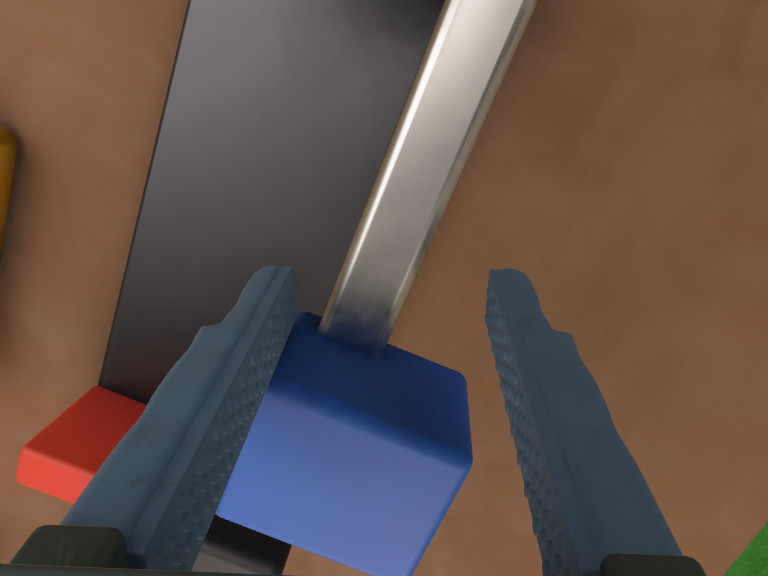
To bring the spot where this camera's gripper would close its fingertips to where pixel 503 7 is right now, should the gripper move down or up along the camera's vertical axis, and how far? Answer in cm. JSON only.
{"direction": "up", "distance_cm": 7.1}

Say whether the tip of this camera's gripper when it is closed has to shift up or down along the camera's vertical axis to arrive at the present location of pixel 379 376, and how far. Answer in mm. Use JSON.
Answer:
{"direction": "down", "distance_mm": 25}

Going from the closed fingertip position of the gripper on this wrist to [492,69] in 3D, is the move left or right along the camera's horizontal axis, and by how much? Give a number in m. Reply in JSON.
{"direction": "right", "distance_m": 0.026}

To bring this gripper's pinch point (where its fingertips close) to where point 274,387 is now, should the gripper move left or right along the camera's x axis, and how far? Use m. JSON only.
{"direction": "left", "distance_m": 0.030}

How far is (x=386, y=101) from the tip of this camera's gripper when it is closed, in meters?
0.115

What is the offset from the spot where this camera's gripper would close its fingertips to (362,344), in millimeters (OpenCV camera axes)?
(-8, 16, 6)

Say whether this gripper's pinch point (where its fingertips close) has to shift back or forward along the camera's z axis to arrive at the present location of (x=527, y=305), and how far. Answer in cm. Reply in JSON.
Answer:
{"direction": "back", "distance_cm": 2.8}

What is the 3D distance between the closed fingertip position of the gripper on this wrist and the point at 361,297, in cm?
0.9

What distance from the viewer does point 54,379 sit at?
330 millimetres

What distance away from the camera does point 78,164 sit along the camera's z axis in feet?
0.937

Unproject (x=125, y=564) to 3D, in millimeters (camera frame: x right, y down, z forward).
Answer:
(-35, 37, 76)

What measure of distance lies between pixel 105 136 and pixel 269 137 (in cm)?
8.8

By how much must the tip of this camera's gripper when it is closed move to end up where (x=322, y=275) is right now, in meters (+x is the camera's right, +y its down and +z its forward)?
(-0.032, -0.008, 0.109)

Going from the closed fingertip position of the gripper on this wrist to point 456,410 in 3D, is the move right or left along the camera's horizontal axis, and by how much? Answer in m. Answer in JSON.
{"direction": "right", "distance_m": 0.019}

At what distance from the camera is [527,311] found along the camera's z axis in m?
0.137

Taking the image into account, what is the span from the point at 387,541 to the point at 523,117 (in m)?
0.190

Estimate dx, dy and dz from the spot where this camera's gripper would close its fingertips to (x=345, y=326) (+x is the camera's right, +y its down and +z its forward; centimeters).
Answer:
(-1.4, 1.0, 0.4)

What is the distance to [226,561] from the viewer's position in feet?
0.738

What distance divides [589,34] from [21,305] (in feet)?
1.061

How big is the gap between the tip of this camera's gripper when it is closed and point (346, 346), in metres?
0.022
